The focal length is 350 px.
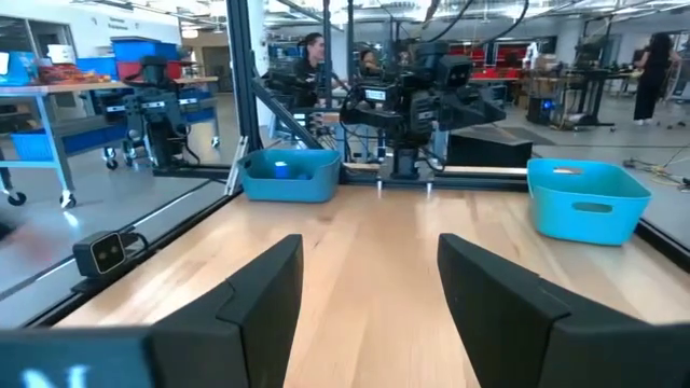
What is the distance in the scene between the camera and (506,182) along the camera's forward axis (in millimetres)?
752

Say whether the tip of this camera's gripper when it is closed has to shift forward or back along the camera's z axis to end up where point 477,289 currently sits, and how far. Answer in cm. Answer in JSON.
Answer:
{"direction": "back", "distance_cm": 2.3}

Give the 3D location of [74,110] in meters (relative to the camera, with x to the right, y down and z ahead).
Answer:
(-2.206, -0.677, 2.841)

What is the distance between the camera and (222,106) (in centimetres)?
434.3

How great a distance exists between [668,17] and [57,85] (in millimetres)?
6031

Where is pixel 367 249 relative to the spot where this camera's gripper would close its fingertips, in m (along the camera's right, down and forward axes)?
(0.024, 0.065, 0.408)

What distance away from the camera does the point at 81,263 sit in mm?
445

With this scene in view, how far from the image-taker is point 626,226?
49.4 centimetres

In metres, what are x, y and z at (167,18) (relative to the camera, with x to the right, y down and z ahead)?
(-2.104, -2.083, 4.145)

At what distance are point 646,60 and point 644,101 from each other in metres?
0.479

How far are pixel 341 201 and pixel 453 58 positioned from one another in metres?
0.332

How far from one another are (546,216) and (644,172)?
12.166ft

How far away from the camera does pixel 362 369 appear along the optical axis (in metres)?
0.313

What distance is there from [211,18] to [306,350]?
462.1cm

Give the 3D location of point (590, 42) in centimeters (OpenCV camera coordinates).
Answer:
(303.1, -184.4, 424.1)

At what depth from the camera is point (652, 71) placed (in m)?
4.112

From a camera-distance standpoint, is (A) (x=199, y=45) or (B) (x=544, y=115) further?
(B) (x=544, y=115)

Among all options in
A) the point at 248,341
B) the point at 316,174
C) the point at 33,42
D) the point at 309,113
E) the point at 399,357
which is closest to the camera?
the point at 248,341

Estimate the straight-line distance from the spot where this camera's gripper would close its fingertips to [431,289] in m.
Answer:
0.344

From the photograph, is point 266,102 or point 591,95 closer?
point 266,102

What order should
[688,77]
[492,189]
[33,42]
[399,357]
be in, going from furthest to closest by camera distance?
[688,77]
[33,42]
[492,189]
[399,357]

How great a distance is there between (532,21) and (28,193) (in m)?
5.687

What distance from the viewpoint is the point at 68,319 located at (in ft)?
1.246

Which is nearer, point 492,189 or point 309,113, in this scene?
point 492,189

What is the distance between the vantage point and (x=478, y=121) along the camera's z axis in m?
0.560

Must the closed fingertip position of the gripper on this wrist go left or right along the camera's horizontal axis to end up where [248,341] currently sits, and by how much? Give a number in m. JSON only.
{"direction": "left", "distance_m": 0.027}

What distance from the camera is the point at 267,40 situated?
174.14 inches
